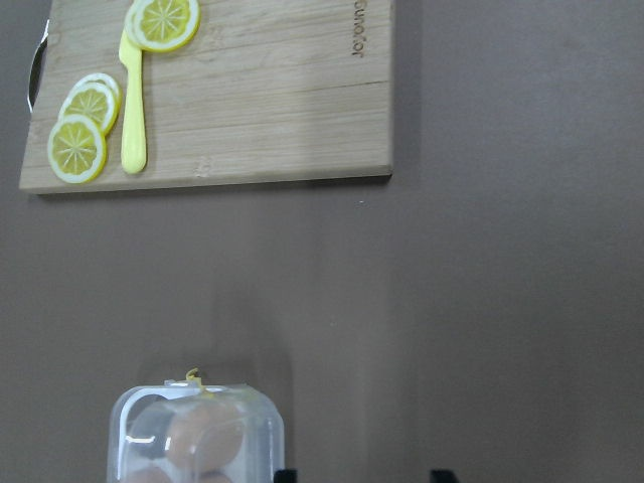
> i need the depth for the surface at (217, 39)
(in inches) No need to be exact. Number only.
15
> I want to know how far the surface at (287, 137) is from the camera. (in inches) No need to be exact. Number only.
13
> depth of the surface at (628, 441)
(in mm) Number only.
259
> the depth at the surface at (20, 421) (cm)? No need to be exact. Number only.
38
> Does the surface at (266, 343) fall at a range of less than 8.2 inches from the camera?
No.
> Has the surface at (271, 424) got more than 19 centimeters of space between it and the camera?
Yes.
